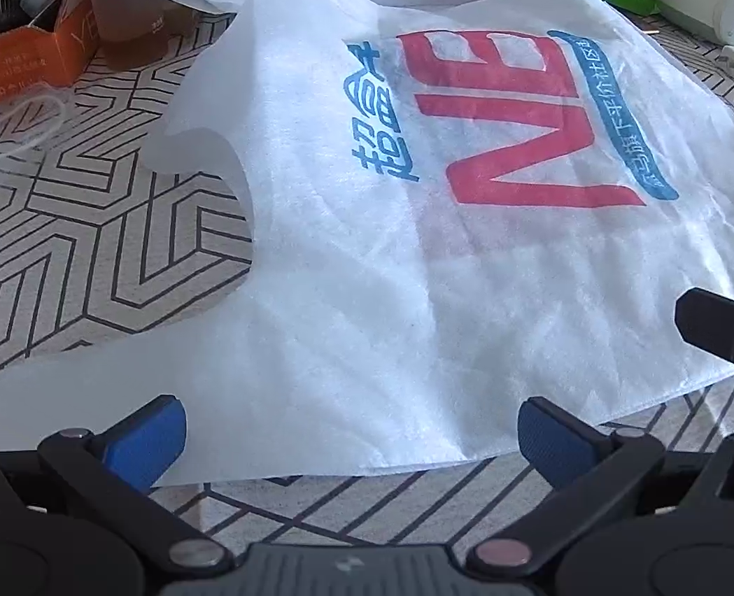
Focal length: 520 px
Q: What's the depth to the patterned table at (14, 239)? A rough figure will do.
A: roughly 10 inches
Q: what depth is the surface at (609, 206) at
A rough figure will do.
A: roughly 10 inches
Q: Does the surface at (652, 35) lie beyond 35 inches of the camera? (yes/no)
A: no
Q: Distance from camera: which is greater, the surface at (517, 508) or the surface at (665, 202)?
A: the surface at (665, 202)
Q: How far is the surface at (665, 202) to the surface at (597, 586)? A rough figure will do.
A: roughly 11 inches
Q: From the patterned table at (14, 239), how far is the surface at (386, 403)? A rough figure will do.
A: roughly 9 inches
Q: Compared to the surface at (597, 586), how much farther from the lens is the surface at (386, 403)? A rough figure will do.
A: roughly 5 inches
